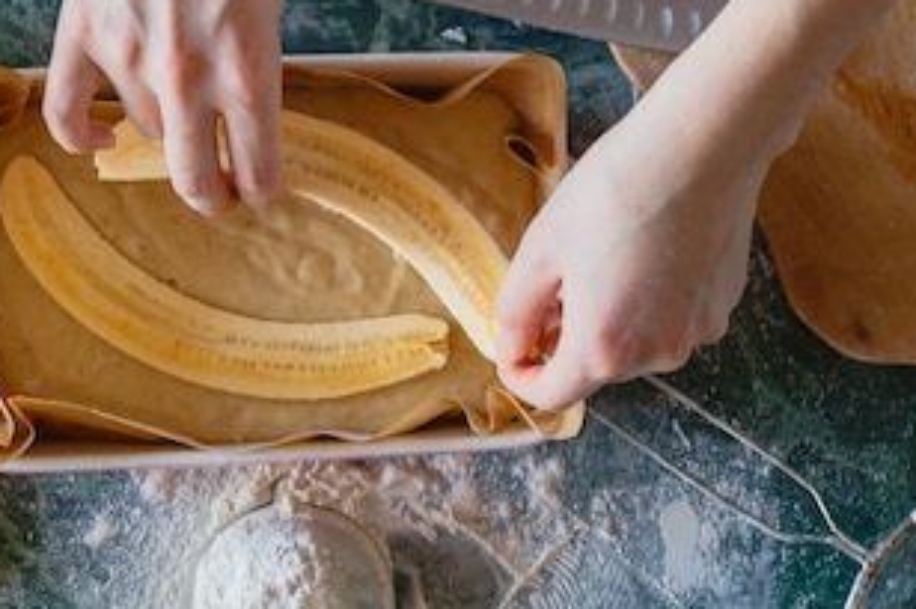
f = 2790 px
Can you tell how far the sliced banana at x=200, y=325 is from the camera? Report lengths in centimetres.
100.6 cm
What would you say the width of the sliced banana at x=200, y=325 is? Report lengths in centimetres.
2.6 cm
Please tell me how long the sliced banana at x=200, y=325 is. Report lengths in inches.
6.5 in
